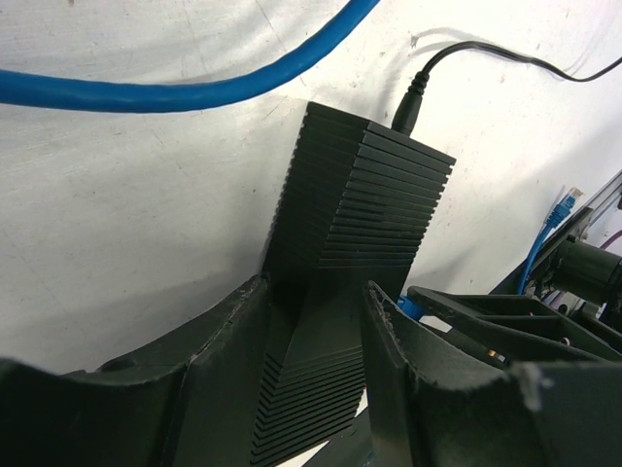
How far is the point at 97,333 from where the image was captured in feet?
0.408

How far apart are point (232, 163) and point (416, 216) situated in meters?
0.078

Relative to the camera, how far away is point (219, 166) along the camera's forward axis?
13.1cm

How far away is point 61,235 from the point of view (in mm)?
108

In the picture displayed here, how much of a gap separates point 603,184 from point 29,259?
2.079 feet

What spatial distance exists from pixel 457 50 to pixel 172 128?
141mm

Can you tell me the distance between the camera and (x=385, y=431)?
7.8 cm

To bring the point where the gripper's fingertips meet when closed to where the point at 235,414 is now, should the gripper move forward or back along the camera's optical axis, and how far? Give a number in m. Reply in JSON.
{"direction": "back", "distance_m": 0.051}

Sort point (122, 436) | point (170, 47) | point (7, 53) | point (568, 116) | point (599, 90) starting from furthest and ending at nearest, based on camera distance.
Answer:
point (599, 90) → point (568, 116) → point (170, 47) → point (7, 53) → point (122, 436)

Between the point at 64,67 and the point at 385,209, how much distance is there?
10.5 cm

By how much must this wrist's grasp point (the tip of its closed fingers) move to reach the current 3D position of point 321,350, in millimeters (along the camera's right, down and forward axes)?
(3, 27, 16)

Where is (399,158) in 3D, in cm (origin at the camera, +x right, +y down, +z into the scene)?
(3.2, -2.7, 14.8)

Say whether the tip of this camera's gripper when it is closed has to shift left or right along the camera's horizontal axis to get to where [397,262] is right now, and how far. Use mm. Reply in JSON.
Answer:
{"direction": "right", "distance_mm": 35}

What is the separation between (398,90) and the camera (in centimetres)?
17.7

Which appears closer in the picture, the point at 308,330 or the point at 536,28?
the point at 308,330

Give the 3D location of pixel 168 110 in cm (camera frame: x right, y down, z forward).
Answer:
(-3.1, -2.7, 9.4)

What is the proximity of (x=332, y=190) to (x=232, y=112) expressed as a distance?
39mm

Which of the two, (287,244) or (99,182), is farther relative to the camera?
(287,244)

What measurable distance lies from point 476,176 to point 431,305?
9.7 cm

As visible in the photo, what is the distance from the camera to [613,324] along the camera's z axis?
404 millimetres

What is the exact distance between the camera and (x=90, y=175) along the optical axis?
107mm

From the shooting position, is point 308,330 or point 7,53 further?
point 308,330

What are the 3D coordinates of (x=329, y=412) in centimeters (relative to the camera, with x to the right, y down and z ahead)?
(0.9, 8.0, 18.7)

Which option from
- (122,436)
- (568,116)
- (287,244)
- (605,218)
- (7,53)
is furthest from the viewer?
(605,218)

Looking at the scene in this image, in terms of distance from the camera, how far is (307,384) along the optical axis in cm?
16.8

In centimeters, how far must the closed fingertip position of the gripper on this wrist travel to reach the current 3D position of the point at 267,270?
2.0

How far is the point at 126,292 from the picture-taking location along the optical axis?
0.413ft
